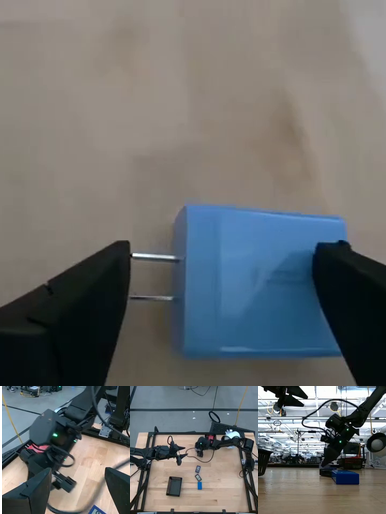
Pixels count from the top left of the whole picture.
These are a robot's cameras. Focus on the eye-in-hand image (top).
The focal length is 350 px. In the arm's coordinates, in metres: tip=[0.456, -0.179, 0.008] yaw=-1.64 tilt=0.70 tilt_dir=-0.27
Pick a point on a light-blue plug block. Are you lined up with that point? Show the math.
Light-blue plug block: at (263, 281)
Where the gripper would land if lowered straight down: (219, 253)
Offset right in the image ≈ 0.012 m
Offset up in the image ≈ -0.008 m
Image right, in the arm's axes = (cos(yaw), sin(yaw)) = (cos(-1.64), sin(-1.64)) = (-0.069, -0.998)
Image up, in the arm's axes = (-sin(yaw), cos(yaw)) = (0.998, -0.069)
Move = offset right × image right + offset up × image up = 0.012 × (-0.069, -0.998) + (-0.008) × (0.998, -0.069) = (-0.009, -0.011) m
New position = tip + move = (0.456, -0.179) + (-0.009, -0.011) = (0.447, -0.190) m
Length of the move = √((-0.009)² + (-0.011)²) = 0.014 m
Lined up (within 0.02 m)? 0.014 < 0.02, so yes
